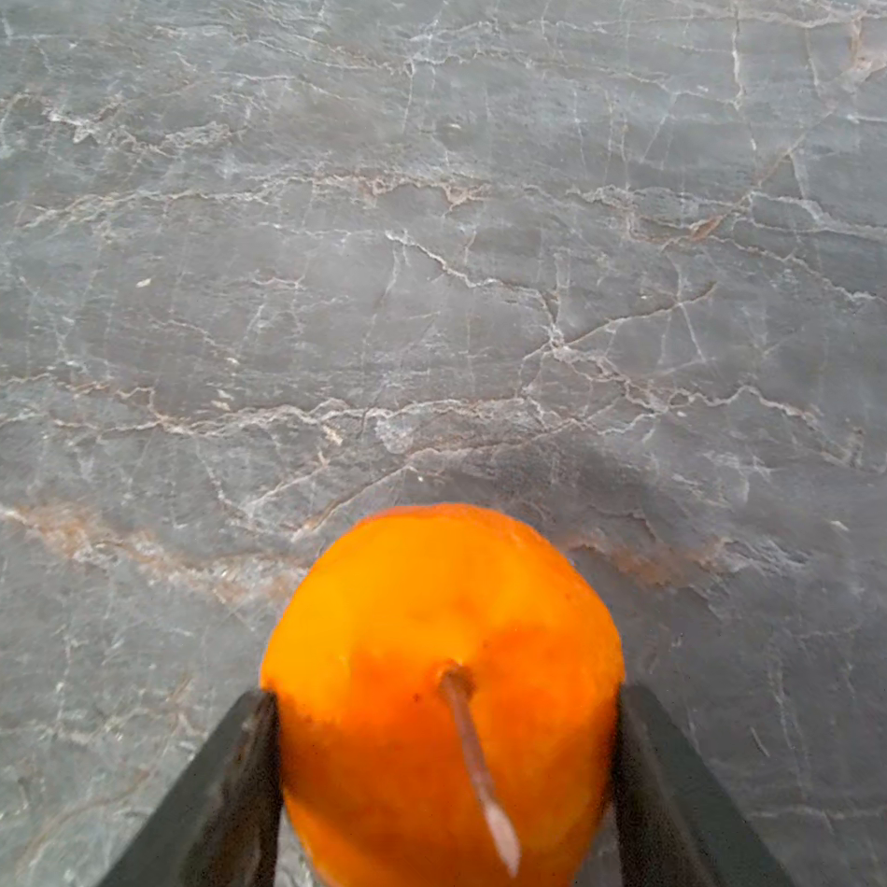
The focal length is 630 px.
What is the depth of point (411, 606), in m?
0.090
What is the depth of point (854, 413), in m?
0.150
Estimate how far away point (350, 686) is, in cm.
8.5
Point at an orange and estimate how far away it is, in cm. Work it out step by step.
Position in the image: (440, 594)
Endpoints: (273, 693), (613, 740)
Span in the image = sqrt((613 - 273)**2 + (740 - 693)**2) = 343 px
Physical span ~ 4.8 cm
Depth = focal length * physical span / span in the image = 630 * 4.8 / 343 = 8.8 cm
